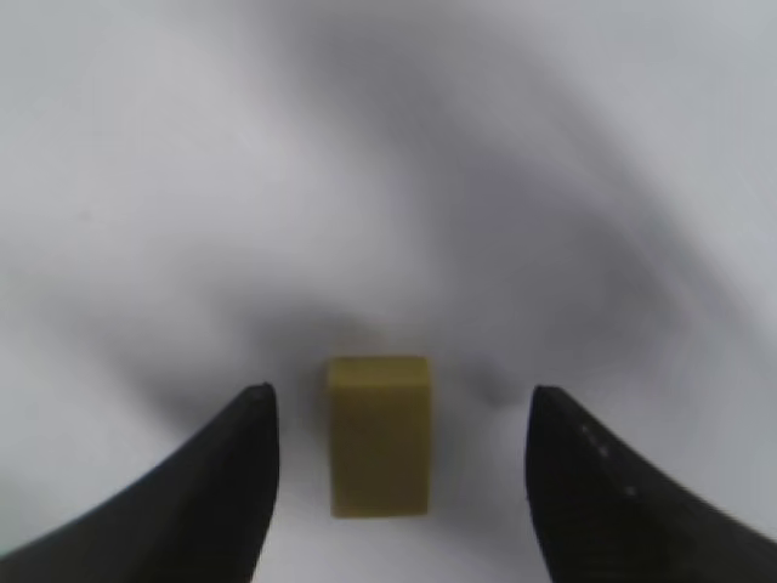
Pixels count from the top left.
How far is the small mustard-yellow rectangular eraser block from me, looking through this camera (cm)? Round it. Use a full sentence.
Looking through the camera, the small mustard-yellow rectangular eraser block is about 12 cm away.
